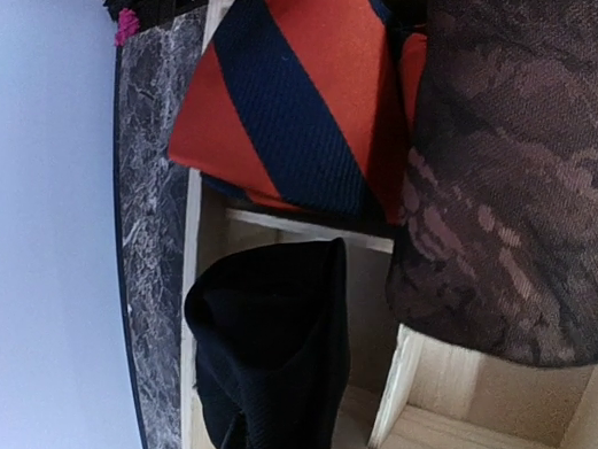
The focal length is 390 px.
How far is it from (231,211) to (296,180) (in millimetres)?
61

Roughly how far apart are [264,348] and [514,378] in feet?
0.341

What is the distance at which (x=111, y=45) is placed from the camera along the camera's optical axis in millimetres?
266

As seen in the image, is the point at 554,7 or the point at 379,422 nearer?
the point at 554,7

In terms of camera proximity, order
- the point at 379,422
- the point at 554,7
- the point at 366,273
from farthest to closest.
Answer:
the point at 366,273 → the point at 379,422 → the point at 554,7

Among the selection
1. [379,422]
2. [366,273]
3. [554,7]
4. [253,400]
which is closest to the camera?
[554,7]

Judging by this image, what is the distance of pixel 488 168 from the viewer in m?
0.057

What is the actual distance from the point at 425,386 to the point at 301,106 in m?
0.124

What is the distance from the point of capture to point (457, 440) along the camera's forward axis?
12.8 cm

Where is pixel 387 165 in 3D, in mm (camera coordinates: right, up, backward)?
(21, 14, -91)

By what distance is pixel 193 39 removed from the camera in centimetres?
20.1

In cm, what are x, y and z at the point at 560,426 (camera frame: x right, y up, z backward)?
(10.5, -7.9, -11.9)

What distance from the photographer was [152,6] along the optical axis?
0.240m

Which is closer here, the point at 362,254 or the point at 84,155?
the point at 362,254

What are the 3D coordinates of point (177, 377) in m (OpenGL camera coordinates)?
(-0.078, -0.099, -0.234)

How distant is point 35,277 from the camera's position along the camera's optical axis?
8.80 inches

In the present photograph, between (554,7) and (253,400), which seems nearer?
(554,7)

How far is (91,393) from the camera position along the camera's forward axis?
258 millimetres

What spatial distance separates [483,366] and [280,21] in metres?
0.139

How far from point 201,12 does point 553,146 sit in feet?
0.673

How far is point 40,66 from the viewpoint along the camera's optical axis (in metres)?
0.216

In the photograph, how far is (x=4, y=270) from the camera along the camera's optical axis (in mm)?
204

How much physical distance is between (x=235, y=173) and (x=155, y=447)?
272 millimetres
